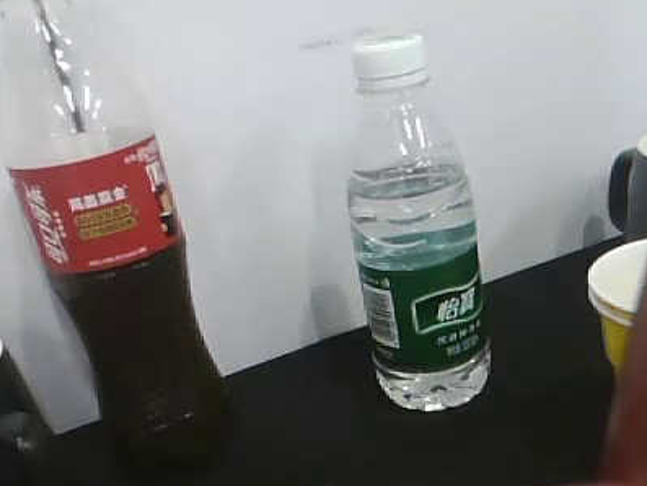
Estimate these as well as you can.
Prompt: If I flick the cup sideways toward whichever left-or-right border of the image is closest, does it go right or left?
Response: Right.

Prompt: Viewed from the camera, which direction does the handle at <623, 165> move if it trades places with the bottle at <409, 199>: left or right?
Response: Left.

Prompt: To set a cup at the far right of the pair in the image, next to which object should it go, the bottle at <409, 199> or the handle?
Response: The handle.

